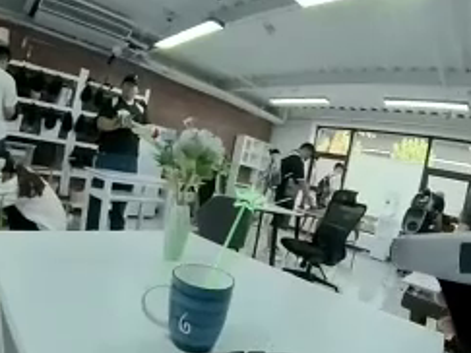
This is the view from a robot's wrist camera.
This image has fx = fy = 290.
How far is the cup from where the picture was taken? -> 37.2 cm, roughly.
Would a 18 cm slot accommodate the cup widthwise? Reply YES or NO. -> YES
